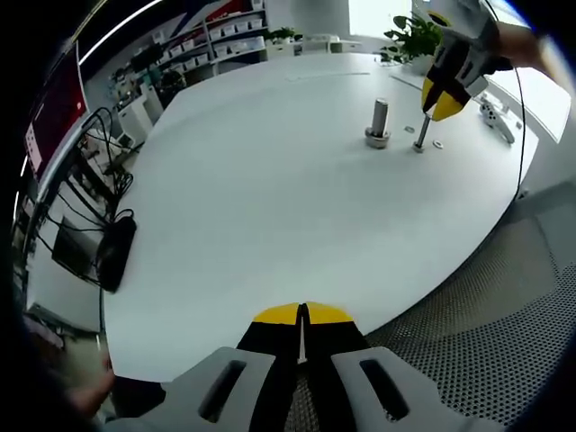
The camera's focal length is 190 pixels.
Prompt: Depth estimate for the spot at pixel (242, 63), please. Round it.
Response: 325 cm

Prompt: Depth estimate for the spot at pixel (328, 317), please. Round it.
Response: 9 cm

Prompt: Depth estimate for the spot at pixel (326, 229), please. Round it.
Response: 17 cm

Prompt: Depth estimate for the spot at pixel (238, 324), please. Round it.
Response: 13 cm

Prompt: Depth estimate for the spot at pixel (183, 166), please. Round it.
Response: 26 cm

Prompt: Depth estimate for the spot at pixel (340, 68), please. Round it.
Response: 53 cm

